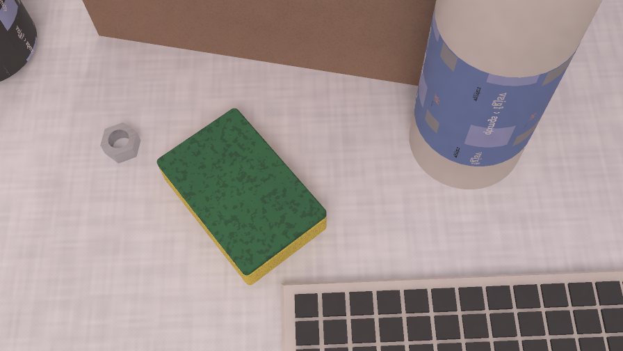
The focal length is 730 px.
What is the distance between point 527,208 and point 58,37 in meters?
0.41

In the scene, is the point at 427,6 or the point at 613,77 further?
the point at 613,77

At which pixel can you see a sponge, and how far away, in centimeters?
(243, 195), 52.5 centimeters

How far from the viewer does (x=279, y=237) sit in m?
0.51

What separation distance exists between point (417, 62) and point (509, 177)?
113 millimetres

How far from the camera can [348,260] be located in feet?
1.75

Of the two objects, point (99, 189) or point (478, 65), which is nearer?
point (478, 65)

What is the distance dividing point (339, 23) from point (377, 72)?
0.212 ft

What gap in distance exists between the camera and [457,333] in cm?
49.3

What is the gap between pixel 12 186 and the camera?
566 mm

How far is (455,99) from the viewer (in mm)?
458

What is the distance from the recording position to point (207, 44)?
0.60 meters

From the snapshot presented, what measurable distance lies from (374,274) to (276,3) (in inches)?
8.27

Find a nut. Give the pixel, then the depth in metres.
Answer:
(116, 135), 0.575 metres

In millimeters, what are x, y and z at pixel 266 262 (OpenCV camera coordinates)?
(-31, 60, 511)

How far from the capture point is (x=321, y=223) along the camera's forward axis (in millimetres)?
527

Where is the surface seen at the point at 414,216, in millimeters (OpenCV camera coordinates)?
(77, 31, 548)

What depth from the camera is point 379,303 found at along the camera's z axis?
502mm

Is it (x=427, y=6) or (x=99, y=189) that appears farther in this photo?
(x=99, y=189)
